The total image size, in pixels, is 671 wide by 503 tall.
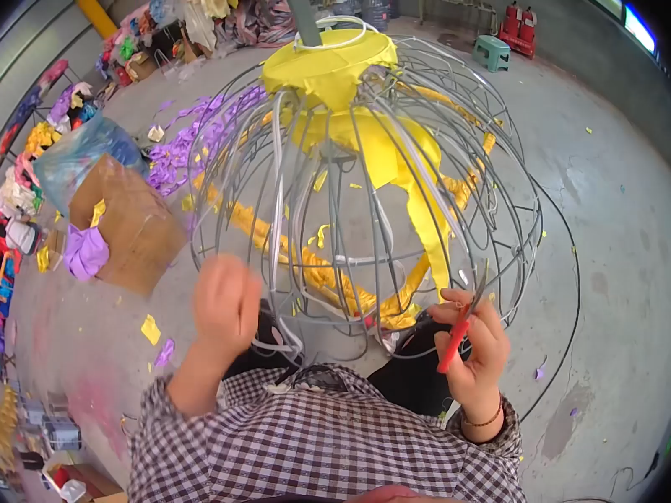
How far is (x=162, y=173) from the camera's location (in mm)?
1507

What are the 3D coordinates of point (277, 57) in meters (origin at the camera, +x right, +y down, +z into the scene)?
(-0.086, -0.311, 0.317)

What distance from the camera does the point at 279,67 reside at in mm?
294

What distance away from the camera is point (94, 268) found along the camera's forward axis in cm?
76.6

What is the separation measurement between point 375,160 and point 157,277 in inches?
55.97

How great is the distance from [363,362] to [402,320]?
50.9cm

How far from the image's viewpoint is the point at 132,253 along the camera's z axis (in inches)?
39.39

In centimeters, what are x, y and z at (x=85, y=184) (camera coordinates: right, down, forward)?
(-156.6, -45.6, 101.0)

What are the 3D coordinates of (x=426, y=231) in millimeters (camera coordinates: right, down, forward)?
(137, -31, 372)

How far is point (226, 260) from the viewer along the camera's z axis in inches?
9.18

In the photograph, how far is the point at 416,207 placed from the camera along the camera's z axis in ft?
1.188

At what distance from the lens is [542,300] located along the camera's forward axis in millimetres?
853

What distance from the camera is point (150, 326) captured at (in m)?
1.079

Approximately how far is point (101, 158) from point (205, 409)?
156.2 centimetres

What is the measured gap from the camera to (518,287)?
30.5 centimetres
